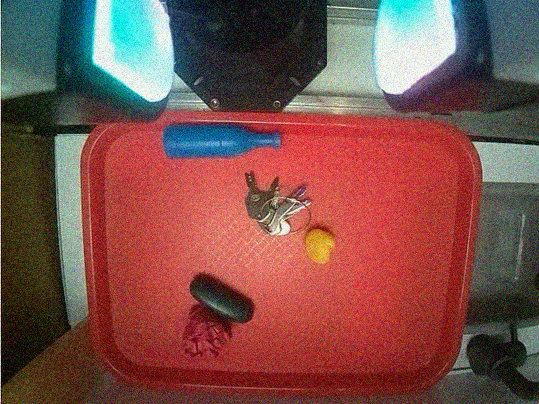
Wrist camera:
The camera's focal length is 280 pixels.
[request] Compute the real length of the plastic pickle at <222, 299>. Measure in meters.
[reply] Roughly 0.073 meters.
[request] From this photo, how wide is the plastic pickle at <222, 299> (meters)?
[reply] Roughly 0.026 meters.
